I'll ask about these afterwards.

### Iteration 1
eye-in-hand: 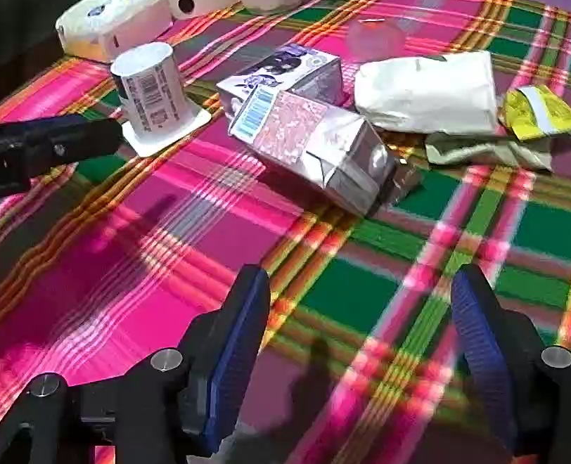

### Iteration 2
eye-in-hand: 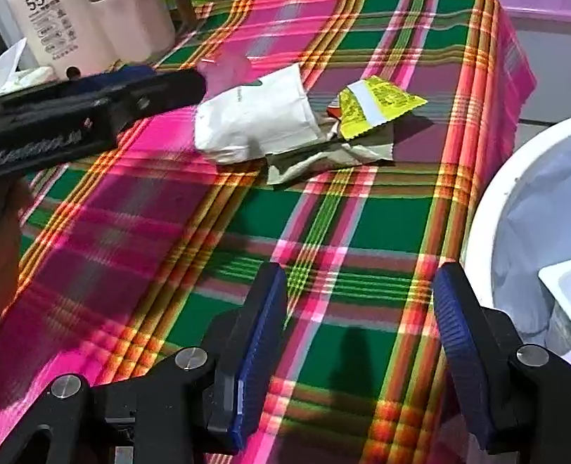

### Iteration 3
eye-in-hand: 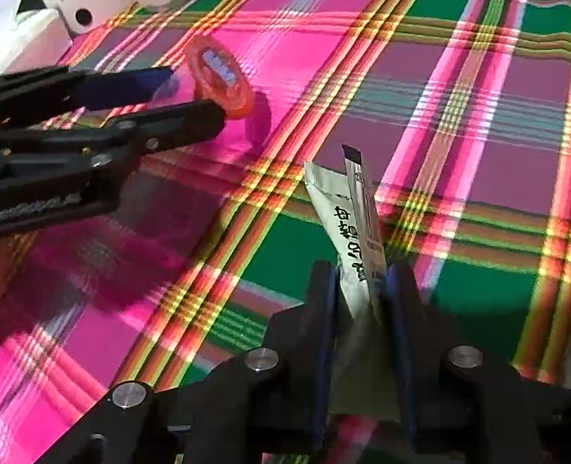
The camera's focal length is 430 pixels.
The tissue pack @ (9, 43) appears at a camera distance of 13.1in.
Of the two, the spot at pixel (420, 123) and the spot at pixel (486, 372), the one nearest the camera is the spot at pixel (486, 372).
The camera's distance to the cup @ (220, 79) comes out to 7.6in.
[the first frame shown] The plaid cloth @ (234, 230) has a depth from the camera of 9.3in.
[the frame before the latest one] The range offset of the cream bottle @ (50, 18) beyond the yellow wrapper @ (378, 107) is 7.1in.
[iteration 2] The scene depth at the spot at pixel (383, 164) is 9.6in.
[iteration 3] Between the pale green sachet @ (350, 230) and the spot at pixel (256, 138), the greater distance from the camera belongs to the spot at pixel (256, 138).
